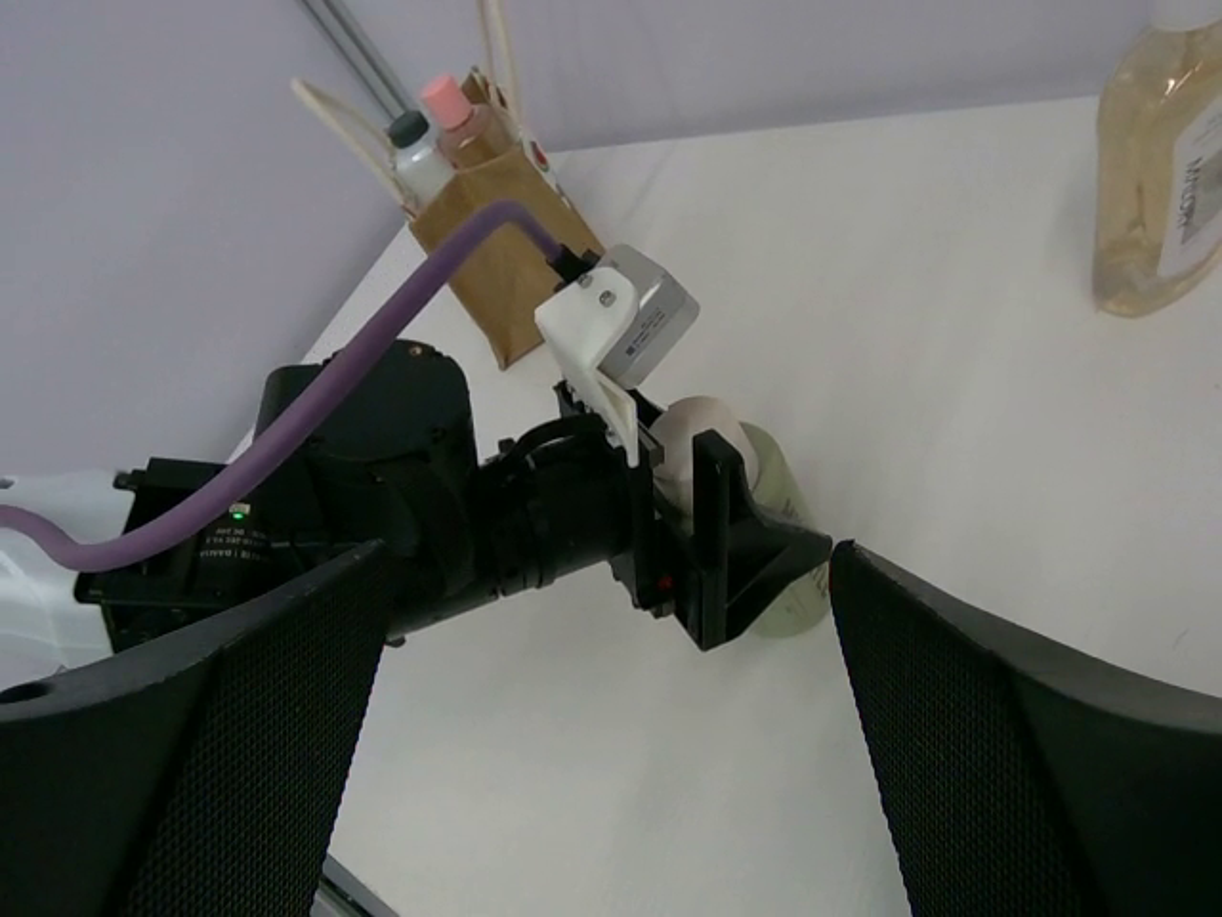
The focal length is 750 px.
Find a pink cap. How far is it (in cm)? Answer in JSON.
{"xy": [443, 96], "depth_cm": 59.7}
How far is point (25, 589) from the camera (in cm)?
24.2
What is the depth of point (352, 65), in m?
0.876
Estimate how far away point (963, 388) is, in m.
0.455
